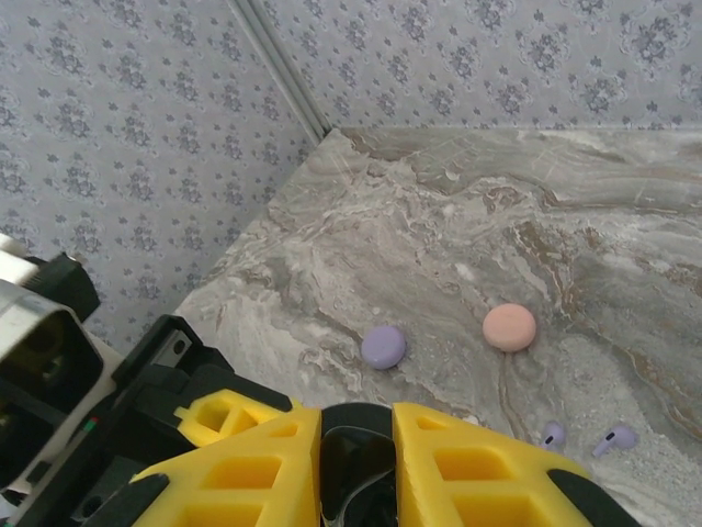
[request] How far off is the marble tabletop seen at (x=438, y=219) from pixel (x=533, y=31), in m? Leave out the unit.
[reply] 0.253
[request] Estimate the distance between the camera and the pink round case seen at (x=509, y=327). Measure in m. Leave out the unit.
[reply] 0.409
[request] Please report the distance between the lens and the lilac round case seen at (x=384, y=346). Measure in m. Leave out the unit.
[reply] 0.461
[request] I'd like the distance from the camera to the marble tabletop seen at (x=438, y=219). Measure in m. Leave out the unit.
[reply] 0.572
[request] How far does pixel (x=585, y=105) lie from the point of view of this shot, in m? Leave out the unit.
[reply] 0.552
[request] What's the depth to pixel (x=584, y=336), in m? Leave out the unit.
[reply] 0.390
